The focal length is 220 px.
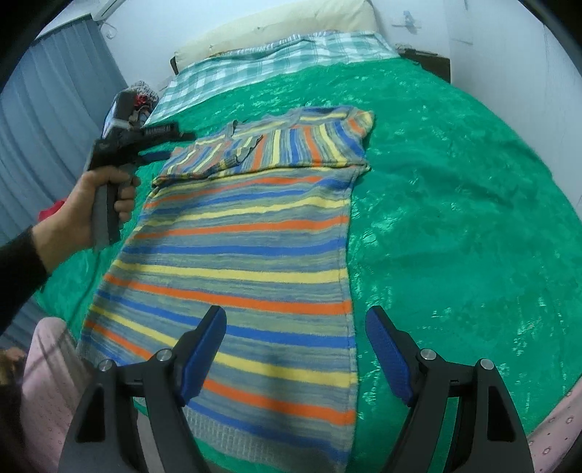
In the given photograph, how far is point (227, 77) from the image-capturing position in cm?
109.7

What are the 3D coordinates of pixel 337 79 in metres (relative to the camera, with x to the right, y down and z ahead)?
(0.128, -0.507, 0.520)

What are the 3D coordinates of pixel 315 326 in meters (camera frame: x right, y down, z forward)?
(0.015, 0.058, 0.156)

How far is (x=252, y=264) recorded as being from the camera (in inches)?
8.06

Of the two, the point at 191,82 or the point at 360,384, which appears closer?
the point at 360,384

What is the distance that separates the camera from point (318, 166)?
0.271 metres

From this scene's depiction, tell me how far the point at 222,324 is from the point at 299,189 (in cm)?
18.4

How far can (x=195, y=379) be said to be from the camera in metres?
0.067

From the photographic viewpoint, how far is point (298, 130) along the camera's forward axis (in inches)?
13.55

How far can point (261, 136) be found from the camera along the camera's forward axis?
14.20 inches

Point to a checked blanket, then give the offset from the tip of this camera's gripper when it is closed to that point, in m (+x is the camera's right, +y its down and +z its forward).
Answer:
[276,62], offset (-0.109, -1.155, 0.868)

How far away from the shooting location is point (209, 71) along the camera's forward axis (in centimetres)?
114.2

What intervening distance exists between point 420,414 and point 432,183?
23.0 cm

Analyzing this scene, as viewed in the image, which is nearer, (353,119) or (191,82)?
(353,119)

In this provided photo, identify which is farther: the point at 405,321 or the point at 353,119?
the point at 353,119

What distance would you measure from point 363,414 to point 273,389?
66 mm

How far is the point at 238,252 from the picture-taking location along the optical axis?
218 mm

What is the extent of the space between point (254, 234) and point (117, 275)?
9.39 inches
